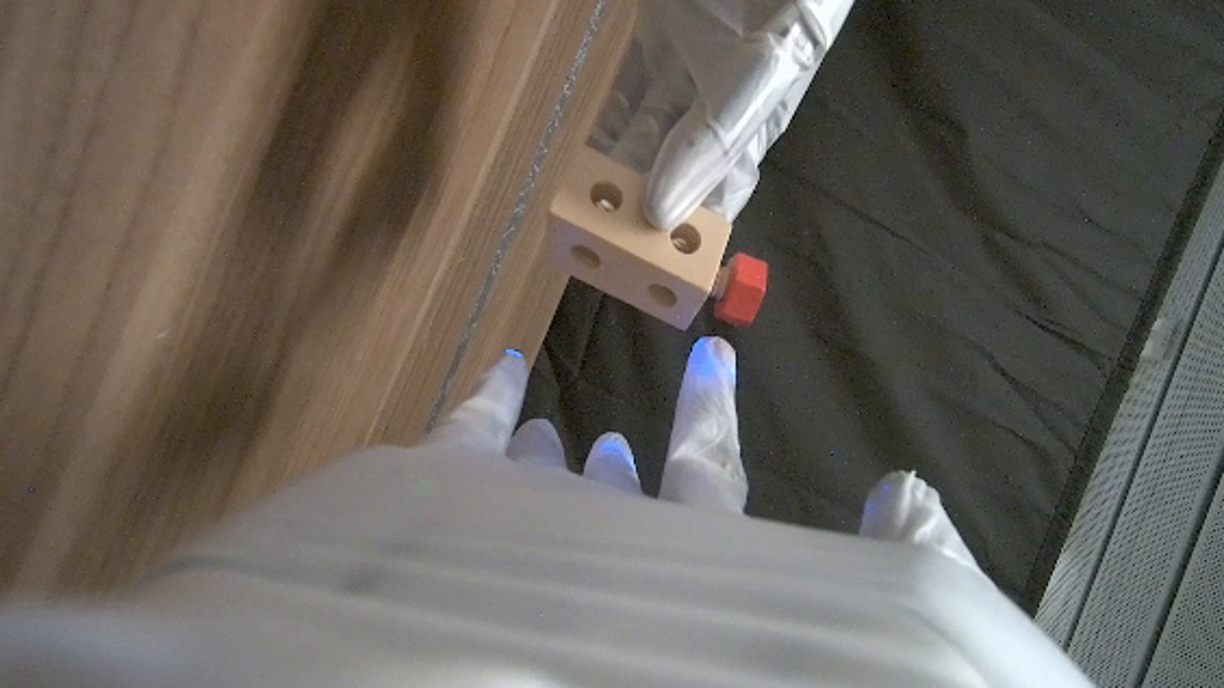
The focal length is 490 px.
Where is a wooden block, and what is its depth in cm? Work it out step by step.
Location: (645, 265)
Endpoints: (554, 199), (715, 279)
Size in the image = sqrt((715 - 554)**2 + (279 - 199)**2) = 180 px
Real size ~ 6.1 cm
Distance = focal length * real size / size in the image = 490 * 6.1 / 180 = 16.6 cm
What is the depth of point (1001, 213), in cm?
71.7
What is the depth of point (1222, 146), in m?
0.730
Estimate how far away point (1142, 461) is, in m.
1.223
